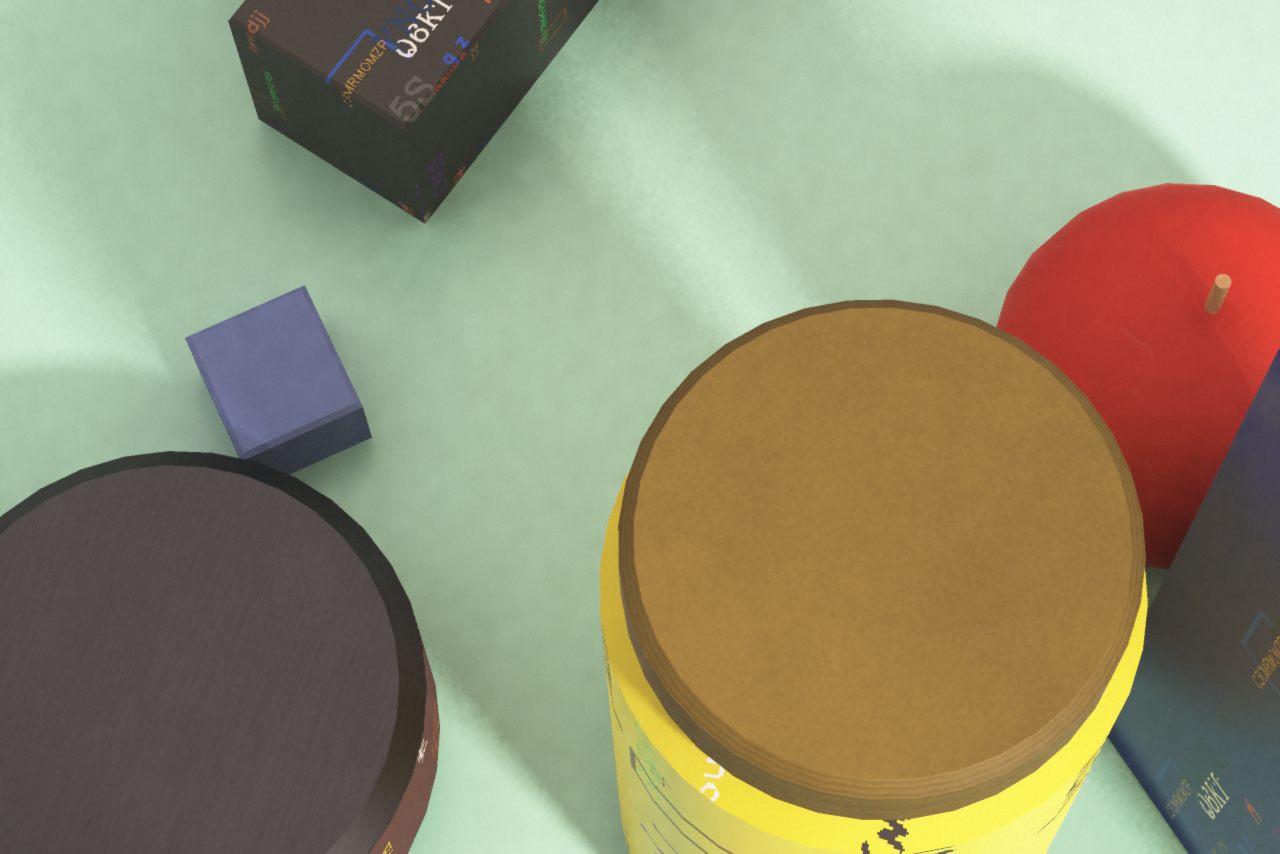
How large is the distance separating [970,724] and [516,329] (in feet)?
0.632

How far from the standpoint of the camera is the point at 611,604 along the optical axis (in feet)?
1.233

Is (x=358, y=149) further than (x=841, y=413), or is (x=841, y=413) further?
(x=358, y=149)

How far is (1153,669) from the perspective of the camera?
45.1cm

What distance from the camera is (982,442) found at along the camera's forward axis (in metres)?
0.363

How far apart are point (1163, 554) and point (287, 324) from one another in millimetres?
156

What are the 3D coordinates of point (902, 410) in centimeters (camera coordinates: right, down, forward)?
(3.3, -0.2, 36.5)

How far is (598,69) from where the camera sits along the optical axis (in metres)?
0.543

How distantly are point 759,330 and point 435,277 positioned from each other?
168mm

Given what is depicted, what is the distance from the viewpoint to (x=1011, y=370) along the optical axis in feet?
1.203

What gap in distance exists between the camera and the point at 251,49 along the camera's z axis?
1.672 feet

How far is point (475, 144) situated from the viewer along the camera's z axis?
20.92 inches

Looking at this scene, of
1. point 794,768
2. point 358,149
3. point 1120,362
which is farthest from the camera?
point 358,149

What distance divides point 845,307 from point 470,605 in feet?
0.506

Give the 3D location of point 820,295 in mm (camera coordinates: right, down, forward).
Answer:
(33, -24, 526)

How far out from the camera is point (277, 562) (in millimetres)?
473

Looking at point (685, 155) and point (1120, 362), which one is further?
point (685, 155)
